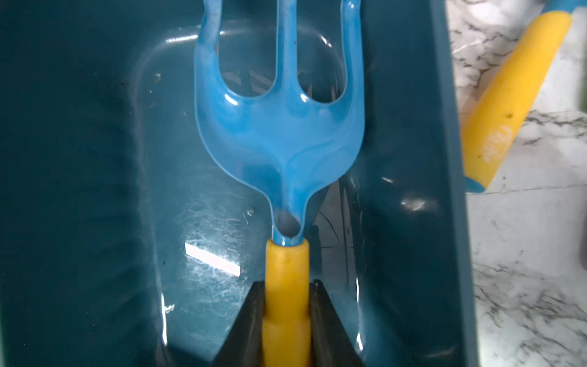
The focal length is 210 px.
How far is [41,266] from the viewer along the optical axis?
0.080 metres

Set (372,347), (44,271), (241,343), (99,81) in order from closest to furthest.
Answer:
(241,343) → (44,271) → (99,81) → (372,347)

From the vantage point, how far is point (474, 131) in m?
0.120

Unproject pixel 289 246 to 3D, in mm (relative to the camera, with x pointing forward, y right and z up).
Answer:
(81, 1, -25)

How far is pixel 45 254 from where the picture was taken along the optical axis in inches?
3.18

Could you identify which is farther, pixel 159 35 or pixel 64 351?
pixel 159 35

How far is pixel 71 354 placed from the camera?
9.0 centimetres

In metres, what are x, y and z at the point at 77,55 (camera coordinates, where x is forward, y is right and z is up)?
(0.092, -0.093, 0.051)

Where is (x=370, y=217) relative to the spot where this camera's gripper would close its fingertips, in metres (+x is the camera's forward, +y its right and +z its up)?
(0.030, 0.051, 0.028)

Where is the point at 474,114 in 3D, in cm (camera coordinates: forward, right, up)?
(12.5, 11.5, 3.6)

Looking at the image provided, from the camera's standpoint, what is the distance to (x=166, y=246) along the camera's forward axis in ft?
0.437

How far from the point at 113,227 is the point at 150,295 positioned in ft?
0.159

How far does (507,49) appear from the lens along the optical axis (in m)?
0.140

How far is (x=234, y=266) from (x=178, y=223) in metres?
0.044

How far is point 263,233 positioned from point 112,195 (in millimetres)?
86

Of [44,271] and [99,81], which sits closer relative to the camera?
[44,271]

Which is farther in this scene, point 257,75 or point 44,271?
point 257,75

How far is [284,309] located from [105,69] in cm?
13.9

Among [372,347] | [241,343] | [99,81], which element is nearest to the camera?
[241,343]

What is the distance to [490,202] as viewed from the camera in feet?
0.461

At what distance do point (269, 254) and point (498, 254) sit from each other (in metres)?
0.165

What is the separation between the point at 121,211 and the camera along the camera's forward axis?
11.6cm

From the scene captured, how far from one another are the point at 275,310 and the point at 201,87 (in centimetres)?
9.7

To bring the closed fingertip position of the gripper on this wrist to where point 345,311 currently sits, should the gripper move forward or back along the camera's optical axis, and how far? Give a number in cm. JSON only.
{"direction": "forward", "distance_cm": 3.8}

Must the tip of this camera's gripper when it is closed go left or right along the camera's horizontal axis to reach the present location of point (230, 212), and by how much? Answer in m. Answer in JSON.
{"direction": "left", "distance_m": 0.037}

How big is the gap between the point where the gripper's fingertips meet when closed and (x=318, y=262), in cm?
4.4

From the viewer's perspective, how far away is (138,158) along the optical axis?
131 mm
